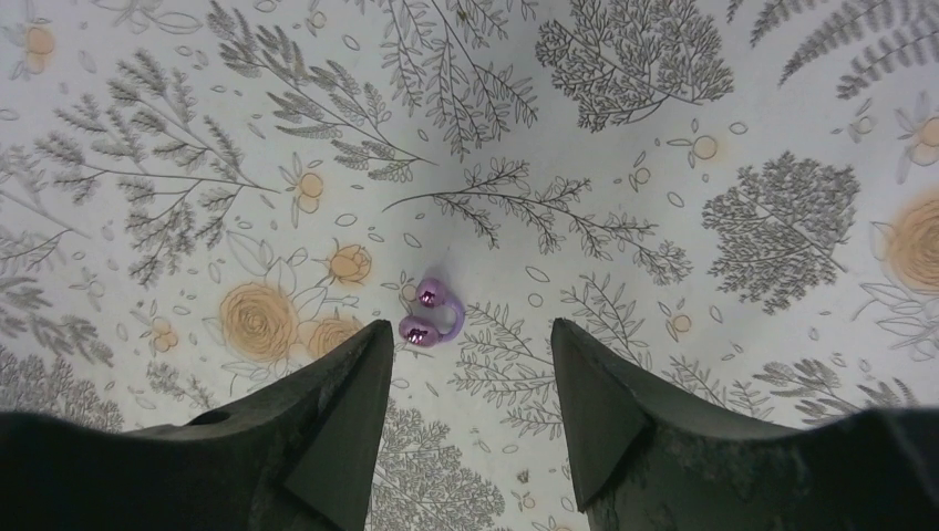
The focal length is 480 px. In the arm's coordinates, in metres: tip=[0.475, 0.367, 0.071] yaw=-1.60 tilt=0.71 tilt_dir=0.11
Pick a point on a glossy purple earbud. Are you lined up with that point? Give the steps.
Glossy purple earbud: at (419, 331)
Spot straight below the gripper: (489, 289)
Gap right in the image ≈ -0.029 m
Gap up in the image ≈ -0.016 m
Image right, in the arm's axes = (cos(yaw), sin(yaw)) = (cos(-1.60), sin(-1.60)) = (-0.029, -1.000)
Image up, in the arm's axes = (-sin(yaw), cos(yaw)) = (1.000, -0.029)
Move = gap right × image right + gap up × image up = -0.029 × (-0.029, -1.000) + (-0.016) × (1.000, -0.029) = (-0.015, 0.029) m
New position = tip + move = (0.475, 0.367) + (-0.015, 0.029) = (0.460, 0.396) m
Distance to move = √((-0.015)² + 0.029²) = 0.033 m
Lined up (within 0.02 m)? 0.033 ≥ 0.02, so no
